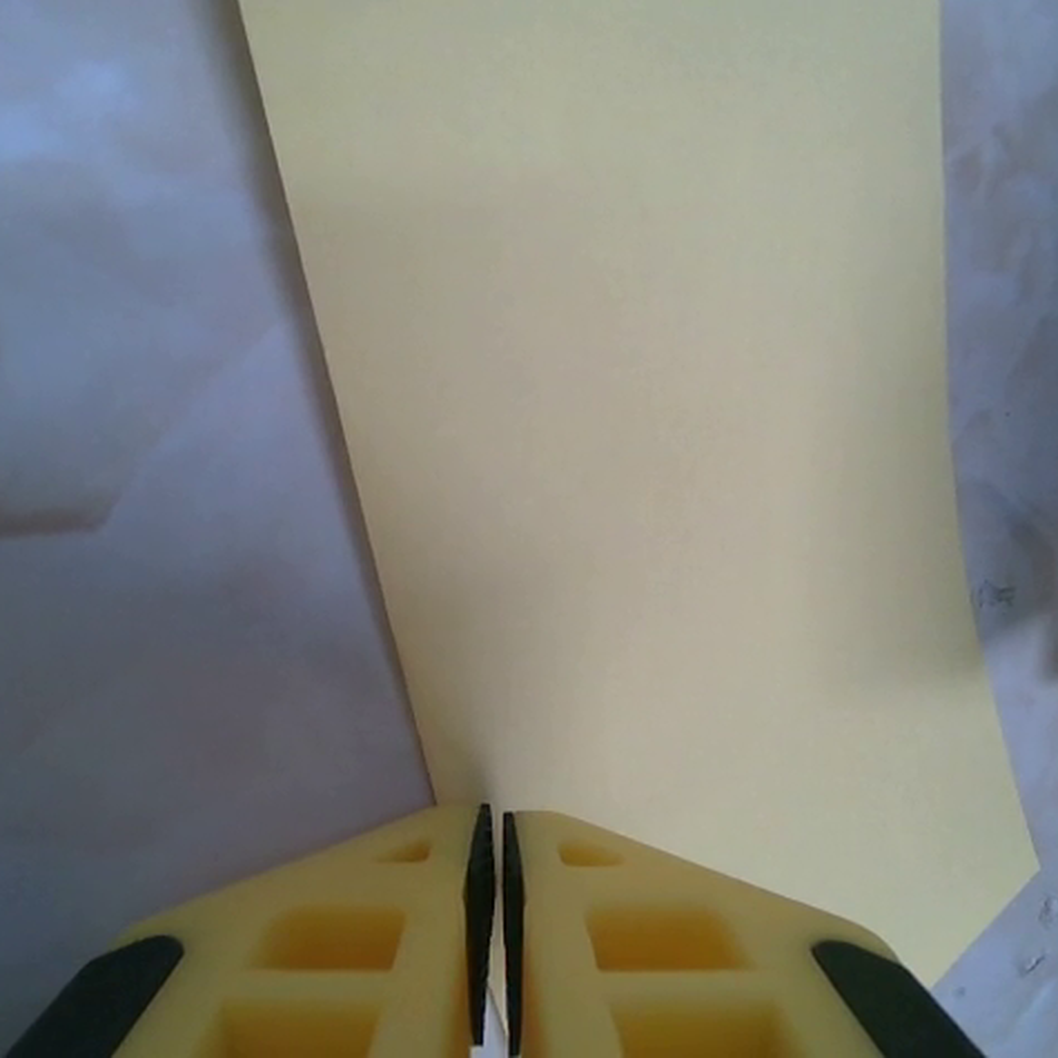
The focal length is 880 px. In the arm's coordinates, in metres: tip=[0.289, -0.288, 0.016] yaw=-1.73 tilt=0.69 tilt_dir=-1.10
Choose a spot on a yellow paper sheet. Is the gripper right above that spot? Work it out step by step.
Yellow paper sheet: at (620, 232)
Where the gripper would land: (483, 842)
Error right in the picture ≈ 0.017 m
Error up in the picture ≈ 0.067 m
Picture right, in the arm's axes = (cos(yaw), sin(yaw)) = (cos(-1.73), sin(-1.73)) = (-0.159, -0.987)
Picture up, in the arm's axes = (-sin(yaw), cos(yaw)) = (0.987, -0.159)
Move = error right * picture right + error up * picture up = 0.017 * (-0.159, -0.987) + 0.067 * (0.987, -0.159) = (0.063, -0.027) m
Goal = tip + move = (0.289, -0.288) + (0.063, -0.027) = (0.352, -0.315) m
Distance to move = sqrt(0.063^2 + (-0.027)^2) = 0.069 m
Lined up (within 0.02 m)? 0.069 >= 0.02, so no
